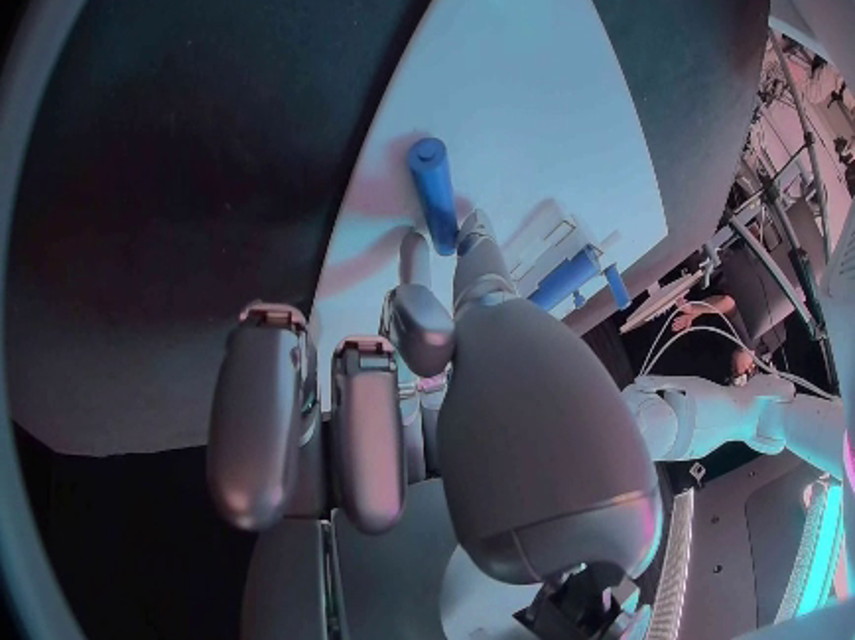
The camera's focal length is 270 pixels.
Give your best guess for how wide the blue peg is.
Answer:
1.4cm
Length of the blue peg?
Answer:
4.8cm
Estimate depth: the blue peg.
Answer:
9.6cm
